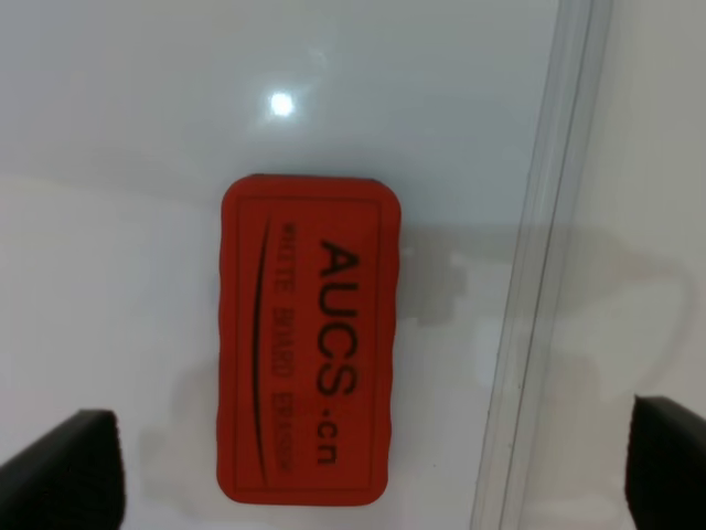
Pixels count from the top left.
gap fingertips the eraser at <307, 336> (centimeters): 10.3
